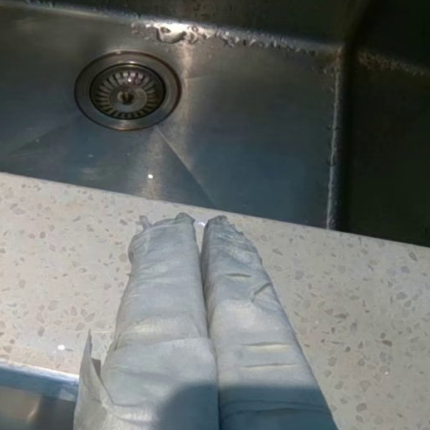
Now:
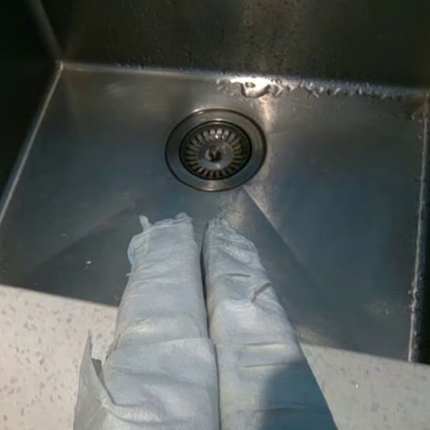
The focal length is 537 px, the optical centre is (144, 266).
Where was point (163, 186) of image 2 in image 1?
[72, 124]
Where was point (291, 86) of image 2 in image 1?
[207, 35]
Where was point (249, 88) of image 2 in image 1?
[165, 33]
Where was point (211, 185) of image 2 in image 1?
[123, 124]
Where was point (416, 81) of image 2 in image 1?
[328, 36]
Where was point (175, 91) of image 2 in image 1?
[87, 31]
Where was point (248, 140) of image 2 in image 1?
[162, 84]
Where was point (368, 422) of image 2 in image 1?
[293, 291]
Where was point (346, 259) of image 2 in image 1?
[260, 200]
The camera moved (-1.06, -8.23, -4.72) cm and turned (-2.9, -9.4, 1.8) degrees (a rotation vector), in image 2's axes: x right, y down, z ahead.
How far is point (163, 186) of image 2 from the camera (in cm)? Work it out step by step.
In image 1: (72, 124)
Lens distortion: small
Without the rotation = (72, 124) rotated by (2.9, 9.4, -1.8) degrees = (155, 97)
Parallax in y = 97 - 186 = -89 px
Pixels from centre = 97 - 266 = -169 px
Depth = (focal length * move down - pixels from centre * move ahead) / parallax = (537 * (-8.23) - (-169) * (-4.72)) / (-89) = (-4419.51 - 797.68) / (-89) = -5217.19 / (-89) = 58.6 cm
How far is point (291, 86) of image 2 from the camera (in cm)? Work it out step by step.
In image 1: (207, 35)
Lens distortion: small
Without the rotation = (207, 35) rotated by (2.9, 9.4, -1.8) degrees = (293, -10)
Parallax in y = -10 - 86 = -96 px
Pixels from centre = -10 - 266 = -276 px
Depth = (focal length * move down - pixels from centre * move ahead) / parallax = (537 * (-8.23) - (-276) * (-4.72)) / (-96) = (-4419.51 - 1302.72) / (-96) = -5722.23 / (-96) = 59.6 cm
